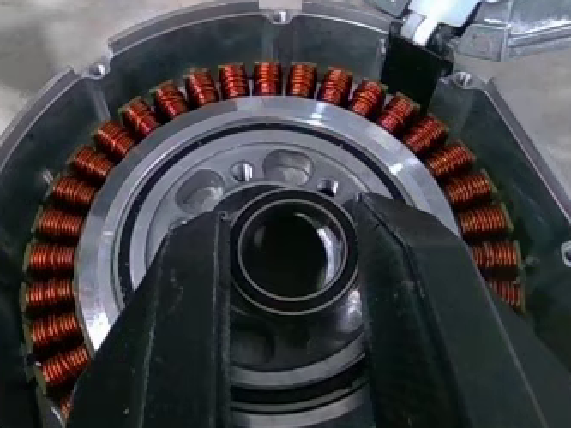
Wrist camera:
<question>Next: the point at [254, 67] or the point at [31, 341], which is closer to the camera?</question>
<answer>The point at [31, 341]</answer>
<question>Next: the point at [136, 40] or the point at [146, 344], which is closer to the camera?</question>
<answer>The point at [146, 344]</answer>
<question>How far is the point at [499, 187] from where the picture was taken? Round it. Don't use digits.</question>
<answer>Five inches</answer>
<question>I'm wondering how far the point at [254, 67] is from the point at [9, 139]. Round it. Don't use digits.</question>
<answer>Two inches</answer>
<question>What depth does the camera see the point at [124, 149] at? Round it. Don't use digits.</question>
<answer>Four inches</answer>
